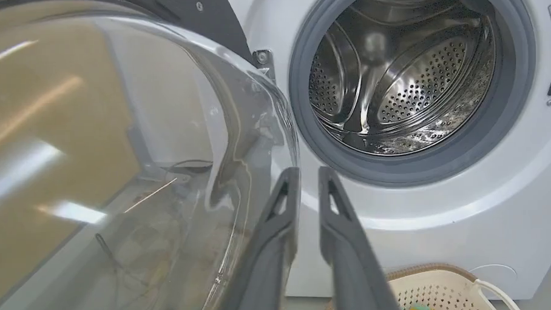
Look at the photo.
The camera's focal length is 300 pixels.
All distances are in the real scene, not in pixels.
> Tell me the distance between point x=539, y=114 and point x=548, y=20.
13 centimetres.
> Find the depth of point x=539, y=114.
38 centimetres.
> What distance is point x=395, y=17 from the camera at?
68 centimetres.
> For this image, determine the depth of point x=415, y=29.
67 centimetres.
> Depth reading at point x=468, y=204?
47 centimetres.
